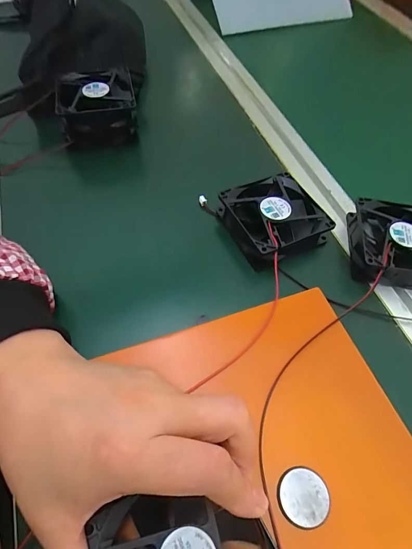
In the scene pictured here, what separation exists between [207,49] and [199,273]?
0.363m

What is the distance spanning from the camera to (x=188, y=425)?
0.515 ft

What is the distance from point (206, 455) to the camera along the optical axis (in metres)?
0.148

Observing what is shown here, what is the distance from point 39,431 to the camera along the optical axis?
15.4cm

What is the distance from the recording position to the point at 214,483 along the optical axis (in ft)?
0.473

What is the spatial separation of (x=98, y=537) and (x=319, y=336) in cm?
17.8

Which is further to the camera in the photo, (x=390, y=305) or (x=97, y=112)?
(x=97, y=112)

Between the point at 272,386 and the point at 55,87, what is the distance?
37.0 cm

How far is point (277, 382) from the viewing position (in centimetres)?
22.2

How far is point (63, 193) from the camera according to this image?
419 mm

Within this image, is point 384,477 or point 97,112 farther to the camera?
point 97,112

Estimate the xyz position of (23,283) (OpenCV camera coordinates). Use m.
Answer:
(-0.125, 0.006, 0.230)

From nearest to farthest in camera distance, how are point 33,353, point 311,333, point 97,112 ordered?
point 33,353 → point 311,333 → point 97,112

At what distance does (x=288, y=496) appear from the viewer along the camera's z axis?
0.191 metres

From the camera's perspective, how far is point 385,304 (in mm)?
285

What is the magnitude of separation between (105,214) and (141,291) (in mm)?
161

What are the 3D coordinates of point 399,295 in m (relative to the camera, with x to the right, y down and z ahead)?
(0.173, 0.019, 0.300)

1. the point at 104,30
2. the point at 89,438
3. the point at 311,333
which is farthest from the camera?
the point at 104,30

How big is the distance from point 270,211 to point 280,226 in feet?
0.054

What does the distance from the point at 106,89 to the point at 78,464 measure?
0.360m

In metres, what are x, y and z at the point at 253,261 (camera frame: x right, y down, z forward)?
(0.042, -0.011, 0.297)

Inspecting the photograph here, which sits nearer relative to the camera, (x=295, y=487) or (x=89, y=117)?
(x=295, y=487)

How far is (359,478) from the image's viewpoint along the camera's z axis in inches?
8.06
